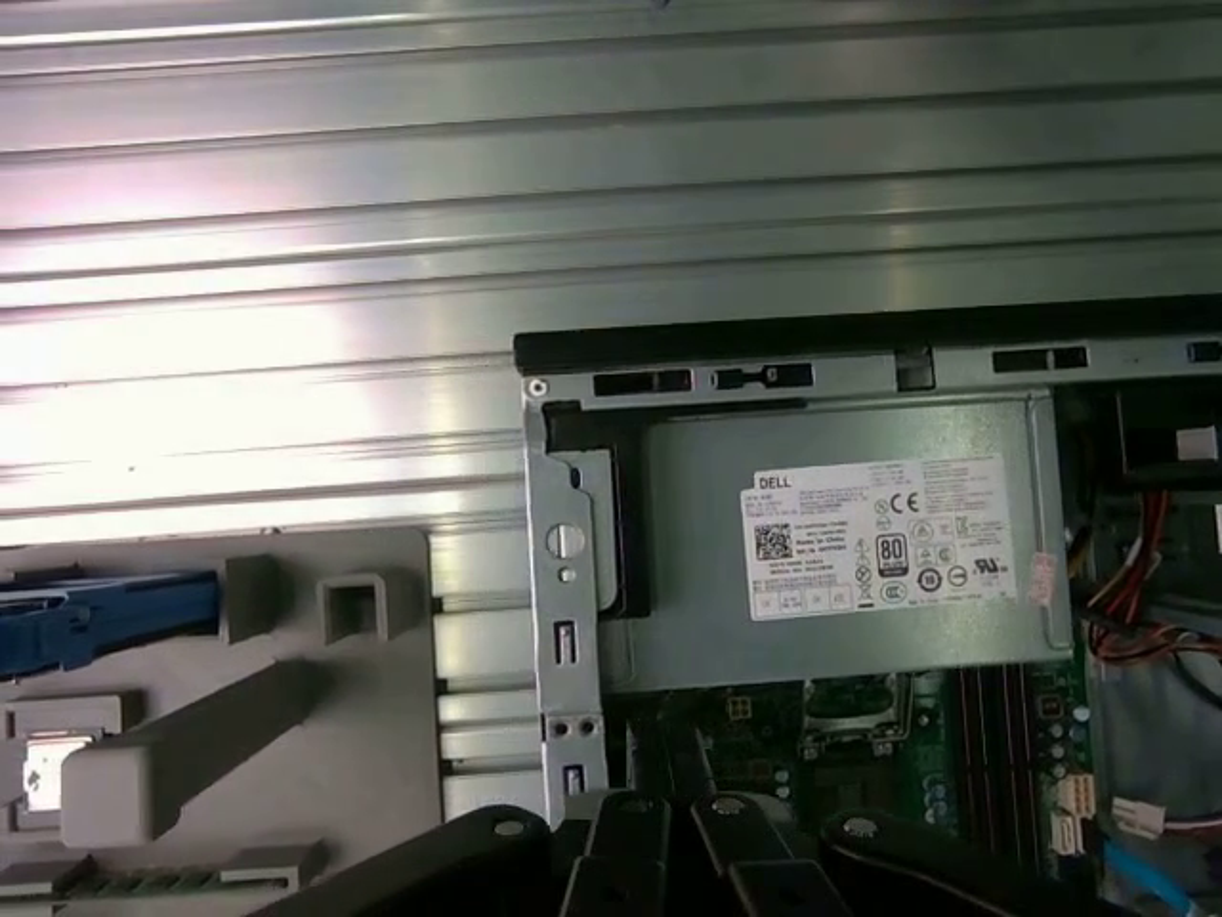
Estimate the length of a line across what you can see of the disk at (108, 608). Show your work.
Real size ~ 2.6 cm
Endpoints: (106, 578), (112, 652)
Apparent size = sqrt((112 - 106)**2 + (652 - 578)**2) = 74 px
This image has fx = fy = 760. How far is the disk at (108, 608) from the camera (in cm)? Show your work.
Depth = focal length * real size / apparent size = 760 * 2.6 / 74 = 26.7 cm
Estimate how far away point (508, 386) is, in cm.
37.7
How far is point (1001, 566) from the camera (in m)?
0.216
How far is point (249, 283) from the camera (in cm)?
37.8
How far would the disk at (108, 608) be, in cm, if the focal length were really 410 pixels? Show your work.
Depth = focal length * real size / apparent size = 410 * 2.6 / 74 = 14.4 cm
